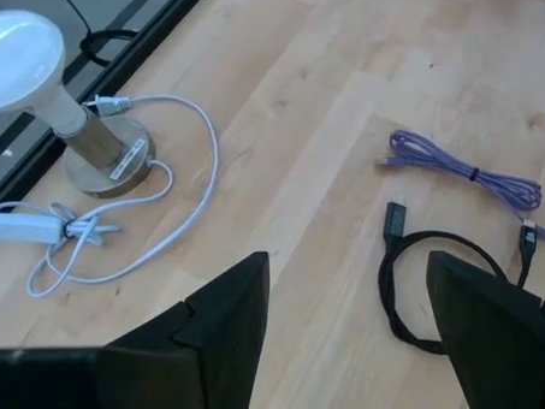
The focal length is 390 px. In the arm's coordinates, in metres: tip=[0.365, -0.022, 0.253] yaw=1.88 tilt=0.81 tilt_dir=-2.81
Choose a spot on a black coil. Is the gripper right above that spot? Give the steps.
Black coil: at (398, 259)
Going straight down, the gripper lands at: (331, 349)
Offset right in the image ≈ 0.067 m
Offset up in the image ≈ 0.081 m
Image right, in the arm's axes = (cos(yaw), sin(yaw)) = (cos(1.88), sin(1.88)) = (-0.304, 0.953)
Image up, in the arm's axes = (-sin(yaw), cos(yaw)) = (-0.953, -0.304)
Move = offset right × image right + offset up × image up = 0.067 × (-0.304, 0.953) + 0.081 × (-0.953, -0.304) = (-0.098, 0.039) m
New position = tip + move = (0.365, -0.022) + (-0.098, 0.039) = (0.267, 0.017) m
Distance to move = √((-0.098)² + 0.039²) = 0.105 m
Lined up (within 0.02 m)? 0.105 ≥ 0.02, so no
